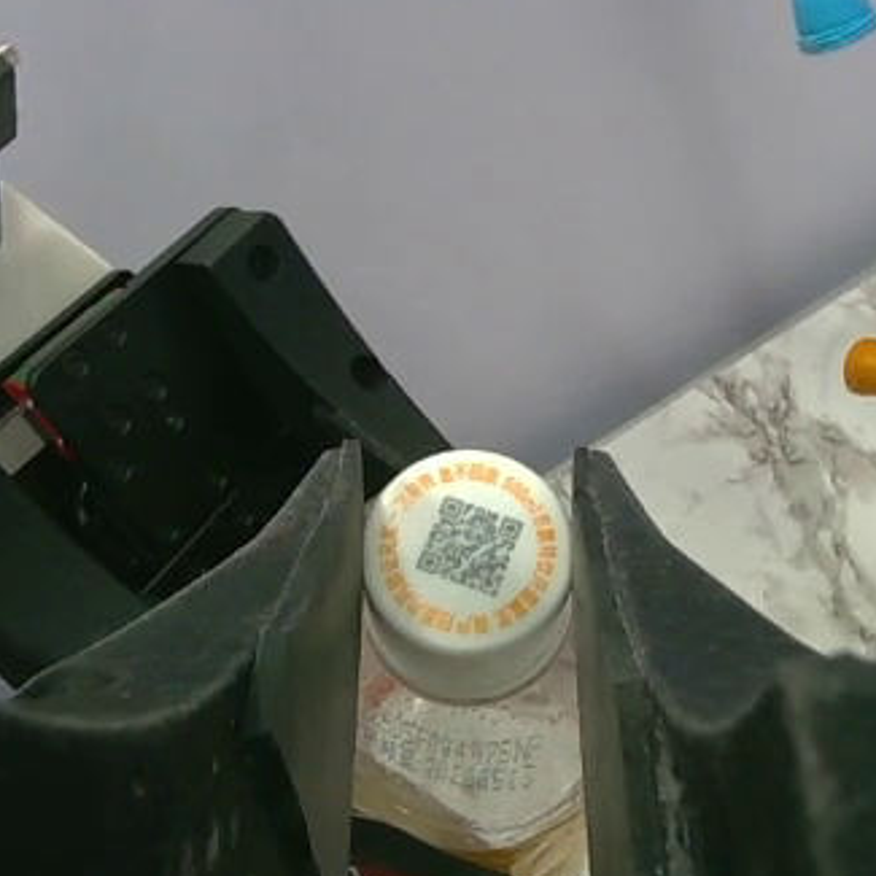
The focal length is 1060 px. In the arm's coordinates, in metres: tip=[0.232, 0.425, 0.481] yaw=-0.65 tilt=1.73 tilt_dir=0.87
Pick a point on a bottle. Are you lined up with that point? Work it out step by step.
Bottle: at (470, 809)
Spot straight below the gripper: (481, 477)
Gap right in the picture ≈ -0.021 m
Gap up in the picture ≈ -0.022 m
Picture right, in the arm's axes = (cos(yaw), sin(yaw)) = (cos(-0.65), sin(-0.65)) = (0.796, -0.605)
Picture up, in the arm's axes = (-sin(yaw), cos(yaw)) = (0.605, 0.796)
Move = gap right × picture right + gap up × picture up = -0.021 × (0.796, -0.605) + (-0.022) × (0.605, 0.796) = (-0.030, -0.005) m
New position = tip + move = (0.232, 0.425) + (-0.030, -0.005) = (0.202, 0.420) m
Distance to move = √((-0.030)² + (-0.005)²) = 0.030 m
Lined up (within 0.02 m)? 0.030 ≥ 0.02, so no
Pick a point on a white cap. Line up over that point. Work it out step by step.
White cap: at (470, 548)
Spot straight below the gripper: (481, 477)
Gap right in the picture ≈ -0.001 m
Gap up in the picture ≈ -0.013 m
Picture right, in the arm's axes = (cos(yaw), sin(yaw)) = (cos(-0.65), sin(-0.65)) = (0.796, -0.605)
Picture up, in the arm's axes = (-sin(yaw), cos(yaw)) = (0.605, 0.796)
Move = gap right × picture right + gap up × picture up = -0.001 × (0.796, -0.605) + (-0.013) × (0.605, 0.796) = (-0.009, -0.010) m
New position = tip + move = (0.232, 0.425) + (-0.009, -0.010) = (0.223, 0.415) m
Distance to move = √((-0.009)² + (-0.010)²) = 0.013 m
Lined up before the move (within 0.02 m)? 0.013 < 0.02, so yes
